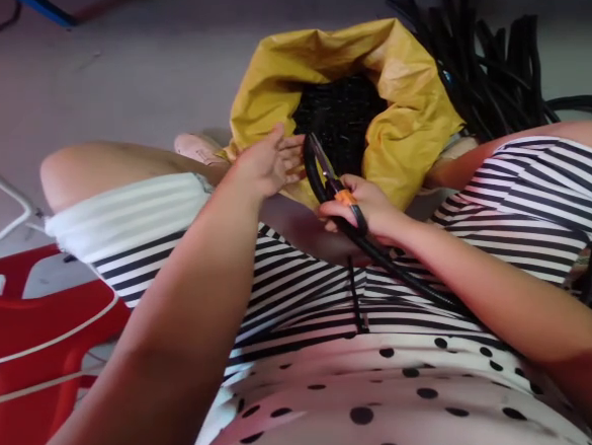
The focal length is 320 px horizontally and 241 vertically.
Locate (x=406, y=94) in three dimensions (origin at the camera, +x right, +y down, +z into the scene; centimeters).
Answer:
(21.4, -33.1, 57.5)

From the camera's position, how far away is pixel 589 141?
288mm

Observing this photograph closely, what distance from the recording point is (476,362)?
0.834 ft

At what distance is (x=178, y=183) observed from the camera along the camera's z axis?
15.20 inches

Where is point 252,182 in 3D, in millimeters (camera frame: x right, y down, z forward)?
(-47, -62, 381)

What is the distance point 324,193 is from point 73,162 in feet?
0.85

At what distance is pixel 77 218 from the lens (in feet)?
1.19

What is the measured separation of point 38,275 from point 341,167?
840mm

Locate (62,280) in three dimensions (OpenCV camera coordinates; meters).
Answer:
(-0.561, 0.182, 0.949)

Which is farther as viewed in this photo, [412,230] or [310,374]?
[412,230]

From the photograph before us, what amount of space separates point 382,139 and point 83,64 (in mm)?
817

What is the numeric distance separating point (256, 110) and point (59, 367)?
22.29 inches

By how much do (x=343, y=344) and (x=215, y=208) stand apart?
219 mm

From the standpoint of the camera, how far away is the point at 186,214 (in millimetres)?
374

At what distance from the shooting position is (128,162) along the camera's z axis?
378mm

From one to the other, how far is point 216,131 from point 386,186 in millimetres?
489

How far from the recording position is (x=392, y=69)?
55.3 centimetres

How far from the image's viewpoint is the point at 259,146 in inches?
15.68

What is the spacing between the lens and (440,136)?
670 mm
